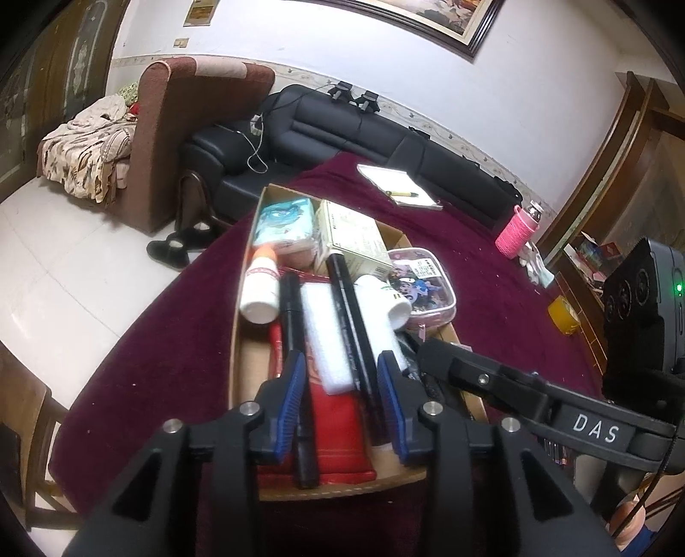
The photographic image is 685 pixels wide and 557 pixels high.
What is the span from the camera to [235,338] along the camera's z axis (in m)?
0.157

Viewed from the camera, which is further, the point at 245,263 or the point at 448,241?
the point at 448,241

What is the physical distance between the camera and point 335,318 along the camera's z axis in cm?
18.0

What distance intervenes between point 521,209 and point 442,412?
30.21 inches

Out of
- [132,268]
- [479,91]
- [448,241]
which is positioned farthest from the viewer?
[479,91]

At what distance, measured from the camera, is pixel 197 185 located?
43.01 inches

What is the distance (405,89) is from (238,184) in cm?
123.8

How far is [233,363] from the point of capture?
14.1 centimetres

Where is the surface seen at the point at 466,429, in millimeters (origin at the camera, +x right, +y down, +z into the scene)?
(39, 44, 68)

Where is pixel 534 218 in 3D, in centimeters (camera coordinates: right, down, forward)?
(54.6, -20.0, 58.3)

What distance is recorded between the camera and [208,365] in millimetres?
168

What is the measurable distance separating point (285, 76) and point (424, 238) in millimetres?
1720

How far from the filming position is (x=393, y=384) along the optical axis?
96mm

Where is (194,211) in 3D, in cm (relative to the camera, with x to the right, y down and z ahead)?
(-78.3, -40.7, 119.6)

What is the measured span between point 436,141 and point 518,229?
48.48 inches

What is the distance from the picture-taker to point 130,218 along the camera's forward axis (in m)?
1.084

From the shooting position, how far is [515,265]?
0.661m

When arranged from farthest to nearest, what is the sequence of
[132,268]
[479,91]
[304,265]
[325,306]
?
[479,91] → [132,268] → [304,265] → [325,306]

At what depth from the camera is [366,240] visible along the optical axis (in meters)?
0.280

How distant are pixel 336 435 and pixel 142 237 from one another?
1525mm

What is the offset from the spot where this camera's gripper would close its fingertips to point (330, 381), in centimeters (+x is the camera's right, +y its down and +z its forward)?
(-0.7, 2.4, 2.9)

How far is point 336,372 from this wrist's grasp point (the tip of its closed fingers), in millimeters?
35

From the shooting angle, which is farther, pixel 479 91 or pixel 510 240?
pixel 479 91

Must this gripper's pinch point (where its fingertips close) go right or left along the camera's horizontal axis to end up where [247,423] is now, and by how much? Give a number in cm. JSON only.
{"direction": "left", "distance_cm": 2.9}

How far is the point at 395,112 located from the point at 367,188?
4.399ft

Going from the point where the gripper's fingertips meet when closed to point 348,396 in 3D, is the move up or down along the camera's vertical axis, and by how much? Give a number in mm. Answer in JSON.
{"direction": "down", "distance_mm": 36}

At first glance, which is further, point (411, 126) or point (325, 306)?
point (411, 126)
